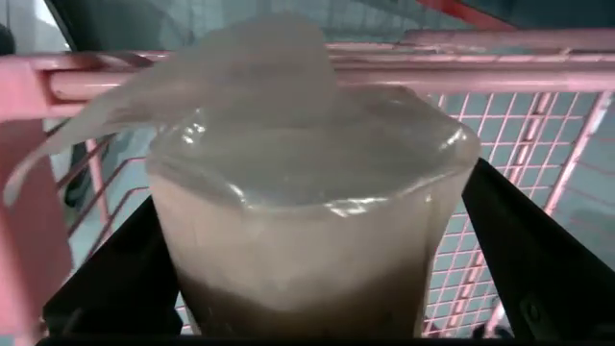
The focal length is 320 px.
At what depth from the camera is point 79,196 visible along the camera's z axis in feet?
2.11

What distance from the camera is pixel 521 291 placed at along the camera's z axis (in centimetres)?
8.4

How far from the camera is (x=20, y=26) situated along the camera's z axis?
489mm

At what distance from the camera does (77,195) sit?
643mm

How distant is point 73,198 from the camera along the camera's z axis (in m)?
0.64
